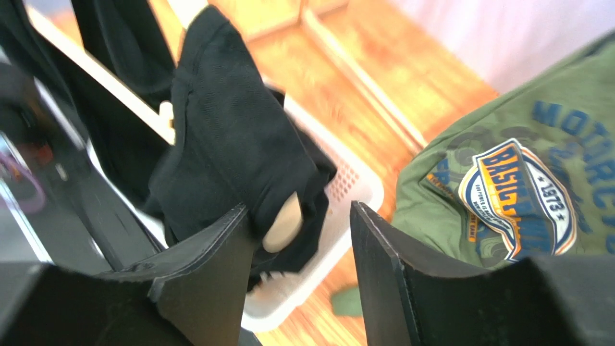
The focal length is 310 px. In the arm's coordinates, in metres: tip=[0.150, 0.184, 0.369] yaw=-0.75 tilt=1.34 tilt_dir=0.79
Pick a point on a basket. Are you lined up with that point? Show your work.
Basket: pixel (285, 291)
Where the gripper would land if it went straight down: (271, 285)
Error right in the picture ~ 0.015 m
Error up in the picture ~ -0.012 m
Picture right, in the arm's axes = (cos(yaw), sin(yaw)) = (cos(-0.75), sin(-0.75)) = (0.732, -0.682)
Picture up, in the arm's axes = (-sin(yaw), cos(yaw)) = (0.682, 0.732)
Move = error right * picture right + error up * picture up = 0.015 * (0.732, -0.682) + (-0.012) * (0.682, 0.732) = (0.003, -0.019) m
New position = tip + move = (0.150, 0.184) + (0.003, -0.019) = (0.153, 0.165) m
Length of the move = sqrt(0.003**2 + (-0.019)**2) = 0.019 m
Lined up (within 0.02 m)? 0.019 < 0.02, so yes
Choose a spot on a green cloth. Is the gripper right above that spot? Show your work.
Green cloth: pixel (507, 184)
Where the gripper would land if it went straight down: (271, 285)
Error right in the picture ~ 0.295 m
Error up in the picture ~ 0.113 m
Picture right, in the arm's axes = (cos(yaw), sin(yaw)) = (cos(-0.75), sin(-0.75)) = (0.732, -0.682)
Picture up, in the arm's axes = (-sin(yaw), cos(yaw)) = (0.682, 0.732)
Move = error right * picture right + error up * picture up = 0.295 * (0.732, -0.682) + 0.113 * (0.682, 0.732) = (0.293, -0.118) m
New position = tip + move = (0.150, 0.184) + (0.293, -0.118) = (0.443, 0.066) m
Length of the move = sqrt(0.293**2 + (-0.118)**2) = 0.316 m
Lined up (within 0.02 m)? 0.316 >= 0.02, so no
